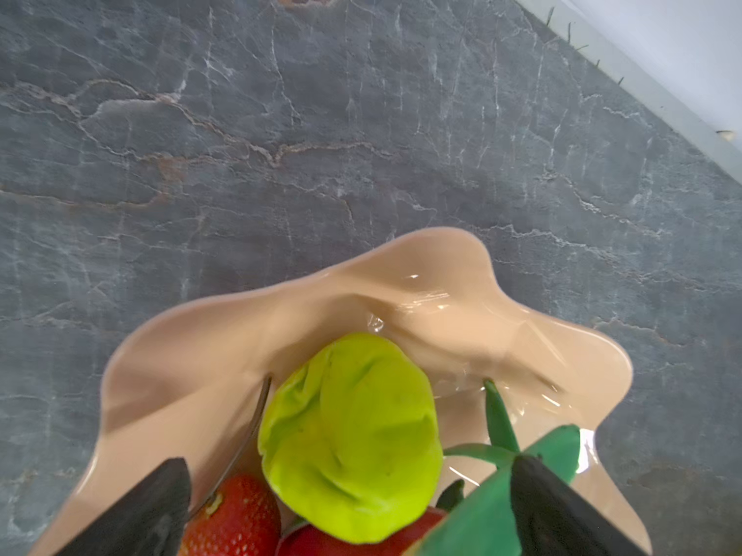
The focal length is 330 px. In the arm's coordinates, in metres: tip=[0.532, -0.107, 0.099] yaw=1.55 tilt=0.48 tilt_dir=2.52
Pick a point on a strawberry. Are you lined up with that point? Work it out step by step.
Strawberry: pixel (230, 535)
Spot straight below the gripper: (330, 463)
Offset right in the picture ≈ -0.031 m
Offset up in the picture ≈ -0.040 m
Picture right, in the arm's axes = (cos(yaw), sin(yaw)) = (cos(1.55), sin(1.55)) = (0.021, 1.000)
Picture up, in the arm's axes = (-sin(yaw), cos(yaw)) = (-1.000, 0.021)
Move = offset right * picture right + offset up * picture up = -0.031 * (0.021, 1.000) + (-0.040) * (-1.000, 0.021) = (0.039, -0.032) m
New position = tip + move = (0.532, -0.107) + (0.039, -0.032) = (0.571, -0.139) m
Length of the move = sqrt(0.039^2 + (-0.032)^2) = 0.050 m
Lined up (within 0.02 m)? 0.050 >= 0.02, so no
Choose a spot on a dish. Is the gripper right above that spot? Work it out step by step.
Dish: pixel (417, 291)
Spot straight below the gripper: (330, 463)
Offset right in the picture ≈ 0.042 m
Offset up in the picture ≈ 0.048 m
Picture right, in the arm's axes = (cos(yaw), sin(yaw)) = (cos(1.55), sin(1.55)) = (0.021, 1.000)
Picture up, in the arm's axes = (-sin(yaw), cos(yaw)) = (-1.000, 0.021)
Move = offset right * picture right + offset up * picture up = 0.042 * (0.021, 1.000) + 0.048 * (-1.000, 0.021) = (-0.047, 0.043) m
New position = tip + move = (0.532, -0.107) + (-0.047, 0.043) = (0.485, -0.064) m
Length of the move = sqrt((-0.047)^2 + 0.043^2) = 0.064 m
Lined up (within 0.02 m)? 0.064 >= 0.02, so no
